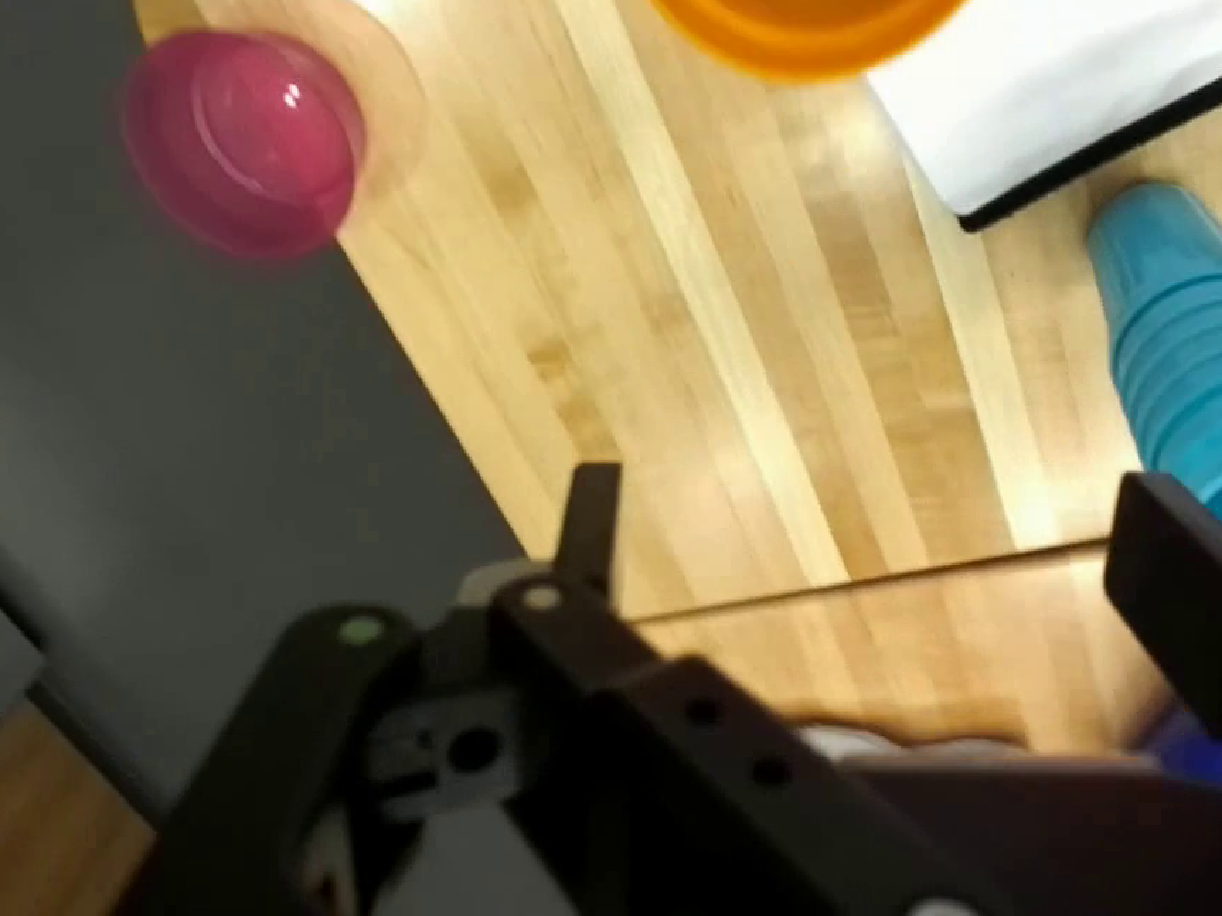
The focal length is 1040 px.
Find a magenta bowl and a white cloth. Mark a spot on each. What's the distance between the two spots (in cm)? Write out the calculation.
Magenta bowl: pixel (240, 146), depth ~ 54.3 cm
White cloth: pixel (1083, 40), depth ~ 46.2 cm
Gap in the image plane ~ 41.1 cm
Depth gap = 54.3 - 46.2 = 8.1 cm
Total distance = sqrt(gap in the image plane**2 + depth gap**2) = sqrt(41.1**2 + 8.1**2) = 41.9 cm
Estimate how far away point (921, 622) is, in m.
0.672
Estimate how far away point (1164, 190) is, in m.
0.489
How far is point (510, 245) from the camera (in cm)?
56.6
